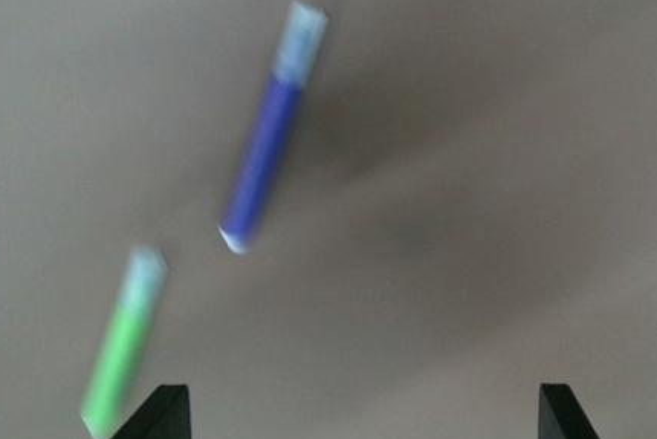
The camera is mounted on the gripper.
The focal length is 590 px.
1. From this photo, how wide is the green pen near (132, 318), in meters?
0.023 meters
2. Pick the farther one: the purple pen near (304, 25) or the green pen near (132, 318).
The green pen
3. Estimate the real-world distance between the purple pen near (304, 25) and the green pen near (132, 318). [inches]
7.6 inches
